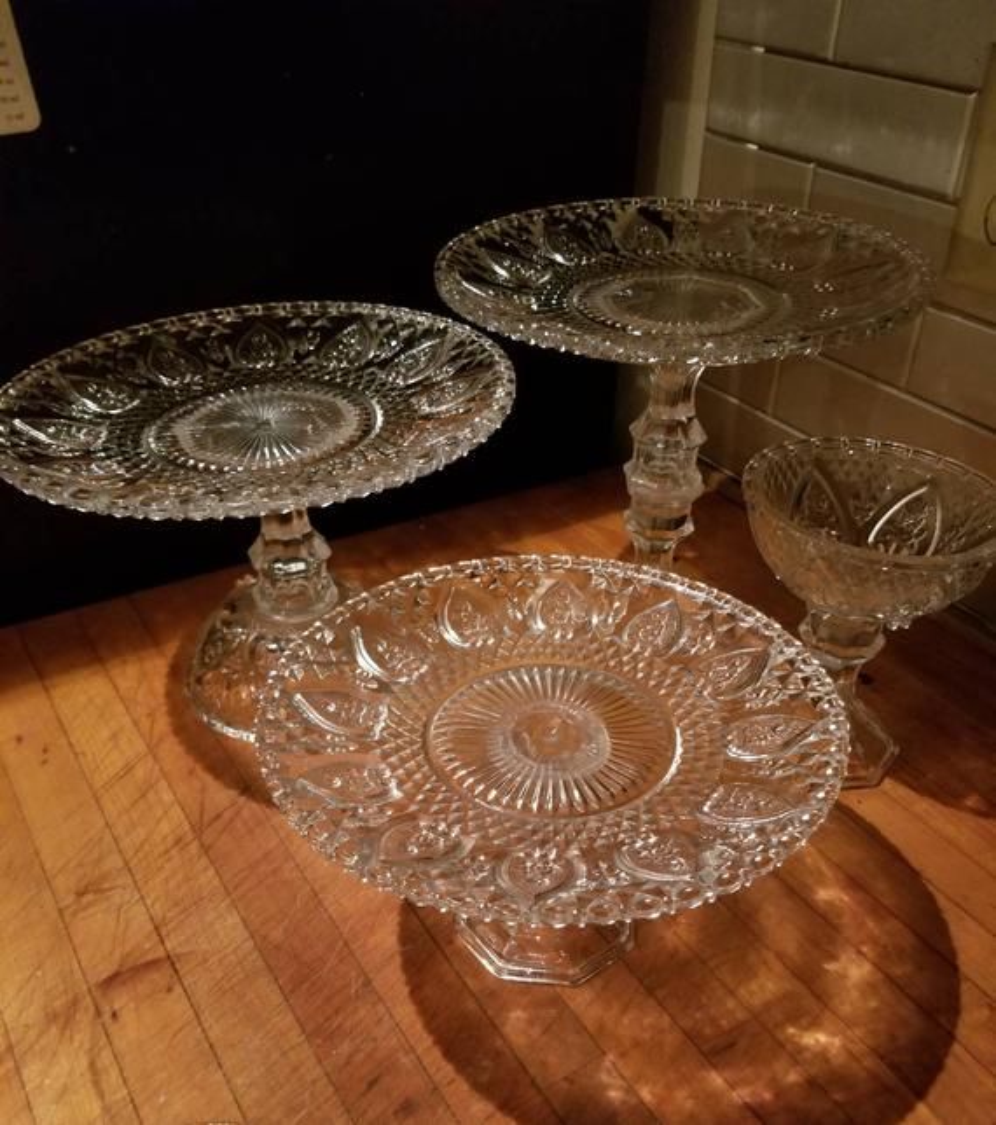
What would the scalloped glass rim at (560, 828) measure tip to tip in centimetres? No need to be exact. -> around 30 centimetres
